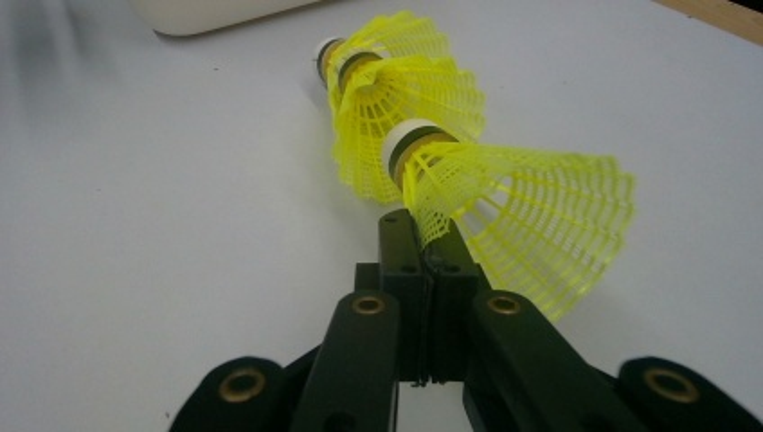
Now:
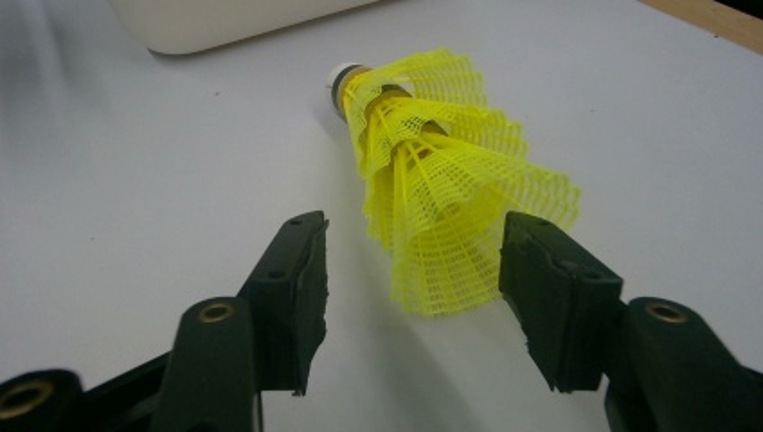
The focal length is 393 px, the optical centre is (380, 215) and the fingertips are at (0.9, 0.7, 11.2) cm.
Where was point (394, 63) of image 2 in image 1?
[365, 30]
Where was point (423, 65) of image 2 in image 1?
[394, 31]
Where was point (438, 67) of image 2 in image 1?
[407, 32]
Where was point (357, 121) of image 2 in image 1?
[336, 87]
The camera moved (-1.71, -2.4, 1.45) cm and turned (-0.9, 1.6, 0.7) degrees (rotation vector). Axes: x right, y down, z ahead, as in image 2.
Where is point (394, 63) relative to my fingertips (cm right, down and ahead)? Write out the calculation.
In image 1: (365, 30)
Lens distortion: small
With the camera's turn undone = (365, 30) rotated by (0.9, -1.6, -0.7) degrees = (352, 22)
Shift in x = 352 - 394 = -42 px
Pixels from centre = 352 - 380 = -28 px
Depth = (focal length × move right - pixels from centre × move ahead) / shift = (393 × (-1.71) - (-28) × 1.45) / (-42) = (-672.03 - (-40.6)) / (-42) = -631.43 / (-42) = 15.0 cm
Right of the camera = (x - centre x) × depth / focal length = (394 - 380) × 15.0 / 393 = 0.5 cm
Down from the camera = (y - centre y) × depth / focal length = (63 - 215) × 15.0 / 393 = -5.8 cm
Offset = (right, down, depth) - fingertips = (0.5, -5.8, 15.0) - (0.9, 0.7, 11.2) = (-0.4, -6.5, 3.8) cm
Between the fingers? no
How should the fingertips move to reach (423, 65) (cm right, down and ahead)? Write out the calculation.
In image 1: (394, 31)
Lens distortion: small
With the camera's turn undone = (394, 31) rotated by (0.9, -1.6, -0.7) degrees = (381, 23)
Shift in x = 381 - 423 = -42 px
Pixels from centre = 381 - 380 = 1 px
Depth = (focal length × move right - pixels from centre × move ahead) / shift = (393 × (-1.71) - 1 × 1.45) / (-42) = (-672.03 - 1.45) / (-42) = -673.48 / (-42) = 16.0 cm
Right of the camera = (x - centre x) × depth / focal length = (423 - 380) × 16.0 / 393 = 1.8 cm
Down from the camera = (y - centre y) × depth / focal length = (65 - 215) × 16.0 / 393 = -6.1 cm
Offset = (right, down, depth) - fingertips = (1.8, -6.1, 16.0) - (0.9, 0.7, 11.2) = (0.9, -6.8, 4.8) cm
Between the fingers? no
